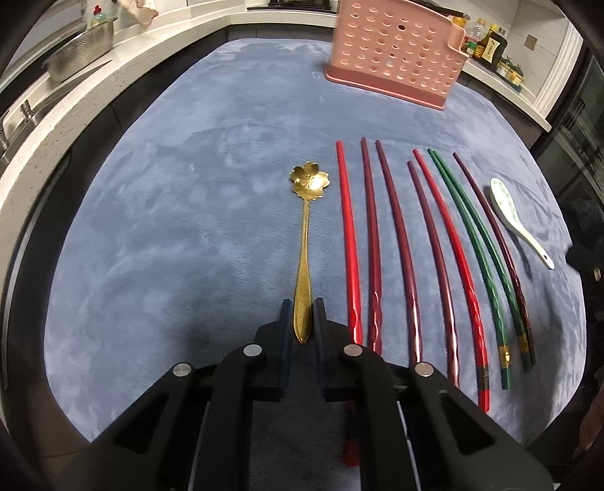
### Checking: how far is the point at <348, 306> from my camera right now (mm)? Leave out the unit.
130

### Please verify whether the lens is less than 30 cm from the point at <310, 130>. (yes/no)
yes

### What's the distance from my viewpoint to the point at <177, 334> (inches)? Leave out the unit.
4.5

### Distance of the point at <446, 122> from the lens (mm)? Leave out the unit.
243

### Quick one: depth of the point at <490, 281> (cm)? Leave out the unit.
14.0

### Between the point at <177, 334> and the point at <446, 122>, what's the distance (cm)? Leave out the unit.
37.2

